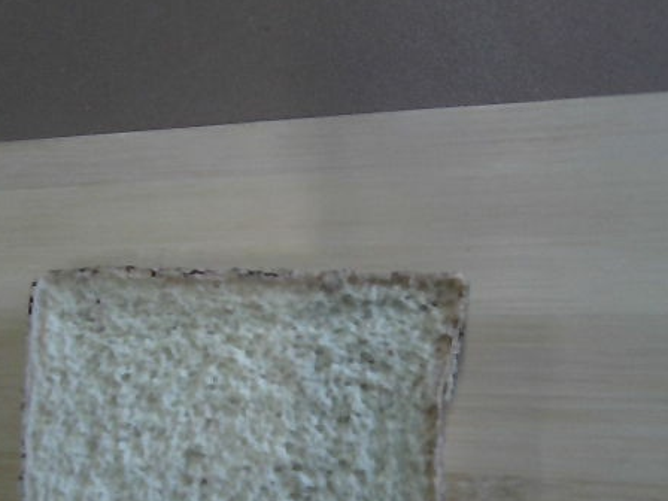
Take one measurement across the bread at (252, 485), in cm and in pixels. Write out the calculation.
Real size ≈ 9.7 cm
Edge pixels: (22, 479), (440, 490)
Size in the image = √((440 − 22)² + (490 − 479)²) = 418 px
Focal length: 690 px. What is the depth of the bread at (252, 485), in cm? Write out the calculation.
Distance from the camera = focal length × real size ÷ size in the image = 690 × 9.7 ÷ 418 = 16.0 cm
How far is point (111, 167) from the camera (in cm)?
20.2
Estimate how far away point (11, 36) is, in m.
0.23
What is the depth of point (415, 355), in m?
0.16
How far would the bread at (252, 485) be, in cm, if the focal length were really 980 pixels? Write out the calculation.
Distance from the camera = focal length × real size ÷ size in the image = 980 × 9.7 ÷ 418 = 22.7 cm
